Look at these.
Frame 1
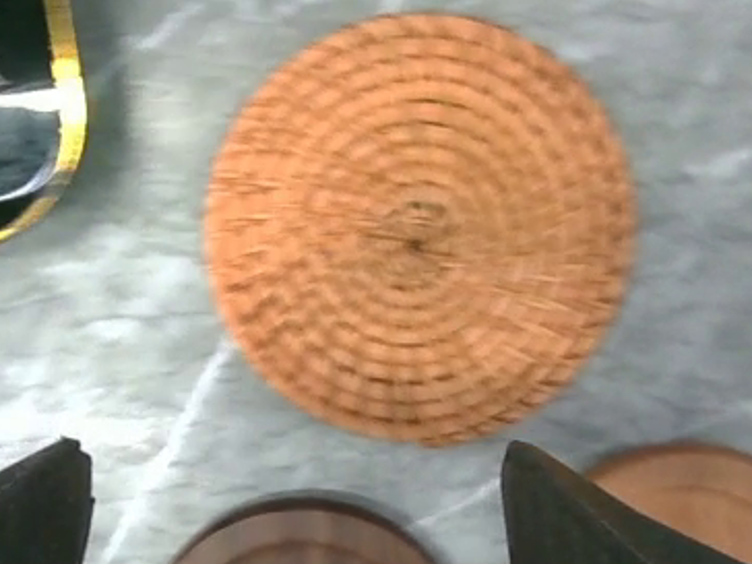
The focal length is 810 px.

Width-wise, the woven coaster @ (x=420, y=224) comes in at 4.2 in.
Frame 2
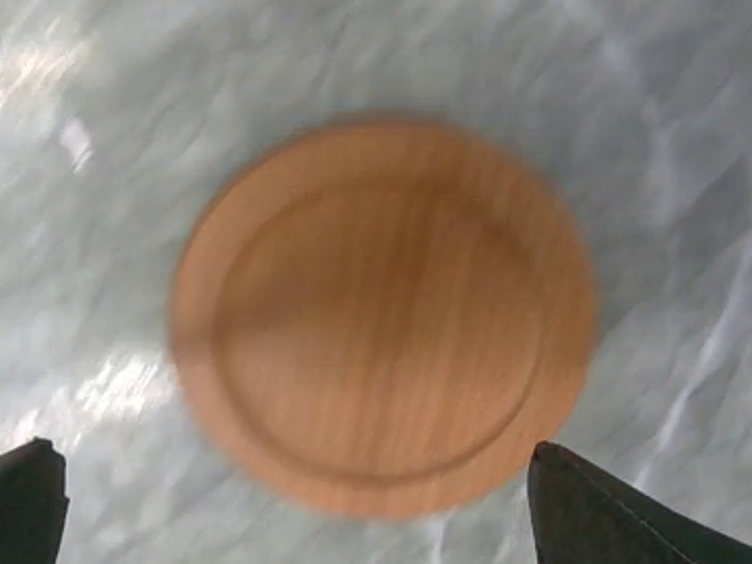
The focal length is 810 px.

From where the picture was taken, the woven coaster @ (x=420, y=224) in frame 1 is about 8.0 in away.
